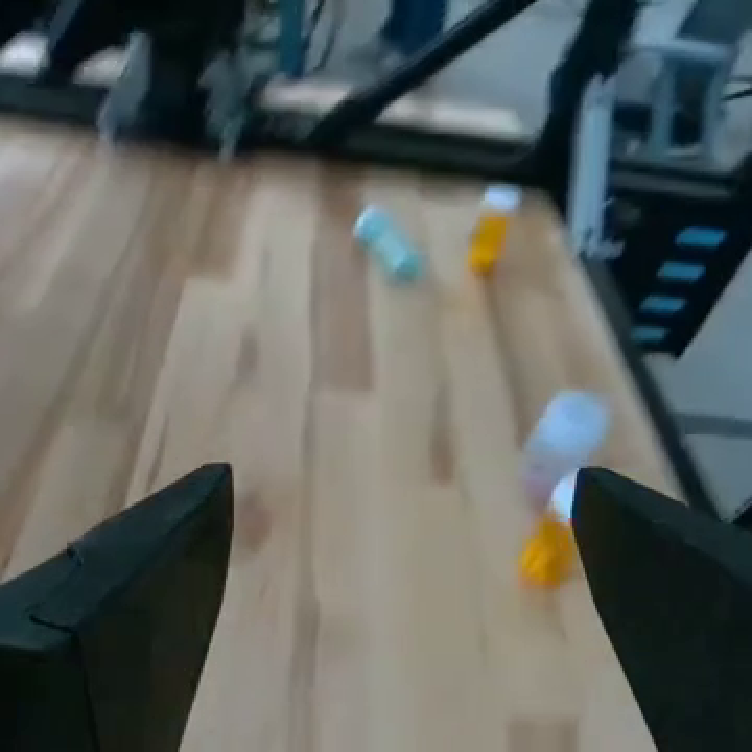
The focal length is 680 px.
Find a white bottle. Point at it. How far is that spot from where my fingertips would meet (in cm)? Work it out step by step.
Where the fingertips would meet: at (418, 499), depth ≈ 11.0 cm
White bottle: at (571, 429), depth ≈ 34.7 cm
Ahead = object depth - fingertip depth = 34.7 - 11.0 = 23.7 cm
Right of the fingertips ≈ 10.0 cm
Down from the fingertips ≈ 0.5 cm
Total distance = √(ahead² + right² + down²) = √(23.7² + 10.0² + 0.5²) = 25.7 cm
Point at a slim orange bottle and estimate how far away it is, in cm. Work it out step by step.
Pixel: (502, 199)
Edges: (477, 271), (505, 186)
Apparent span = √((505 - 477)² + (271 - 186)²) = 89 px
Actual span ≈ 6.9 cm
Depth = focal length × actual span / apparent span = 680 × 6.9 / 89 = 52.7 cm
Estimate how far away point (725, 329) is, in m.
2.089
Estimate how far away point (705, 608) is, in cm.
7.5
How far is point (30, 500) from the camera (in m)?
0.336
